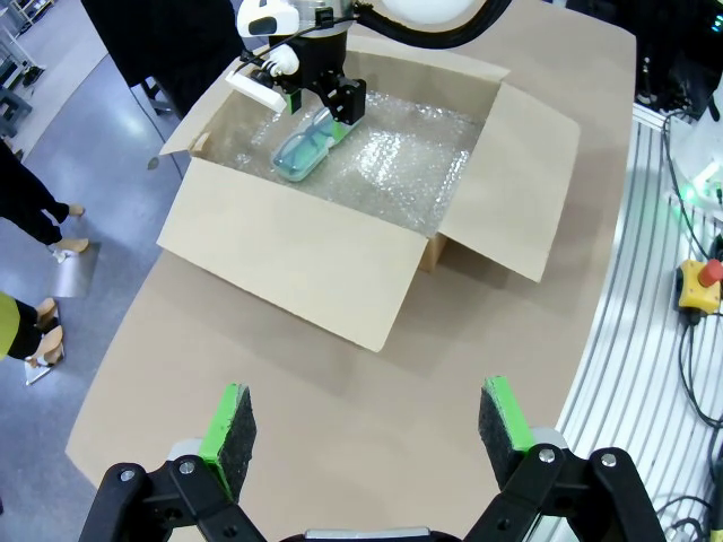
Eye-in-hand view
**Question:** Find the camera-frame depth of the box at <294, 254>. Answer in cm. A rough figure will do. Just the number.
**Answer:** 45

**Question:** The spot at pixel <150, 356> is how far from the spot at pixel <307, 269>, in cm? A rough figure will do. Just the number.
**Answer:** 28

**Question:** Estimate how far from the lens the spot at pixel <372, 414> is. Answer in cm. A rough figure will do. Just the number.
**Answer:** 45

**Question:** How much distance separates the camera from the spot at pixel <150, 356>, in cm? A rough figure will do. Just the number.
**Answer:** 52

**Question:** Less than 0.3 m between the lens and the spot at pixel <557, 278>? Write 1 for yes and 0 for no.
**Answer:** 0

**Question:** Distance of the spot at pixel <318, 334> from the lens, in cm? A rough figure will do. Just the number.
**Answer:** 50

